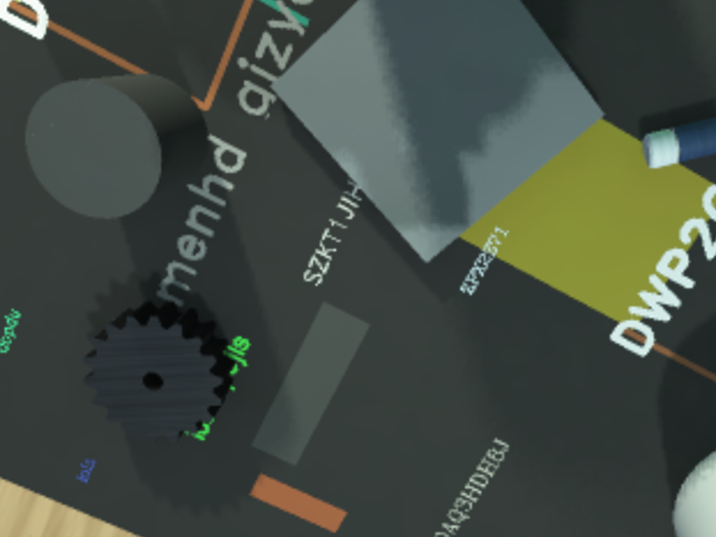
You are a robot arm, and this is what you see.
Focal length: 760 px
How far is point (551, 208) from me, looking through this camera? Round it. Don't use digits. twenty-six centimetres
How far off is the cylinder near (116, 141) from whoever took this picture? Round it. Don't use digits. twenty-three centimetres
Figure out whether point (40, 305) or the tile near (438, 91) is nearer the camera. the tile near (438, 91)
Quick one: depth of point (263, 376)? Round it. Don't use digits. twenty-nine centimetres
